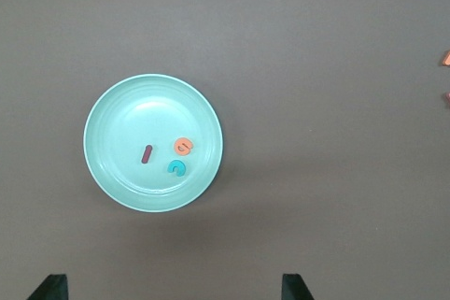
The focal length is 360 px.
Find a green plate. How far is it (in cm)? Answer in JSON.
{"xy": [153, 110], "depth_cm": 52.5}
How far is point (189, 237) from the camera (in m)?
0.555
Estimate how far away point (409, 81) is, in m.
0.523
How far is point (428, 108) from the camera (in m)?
0.527
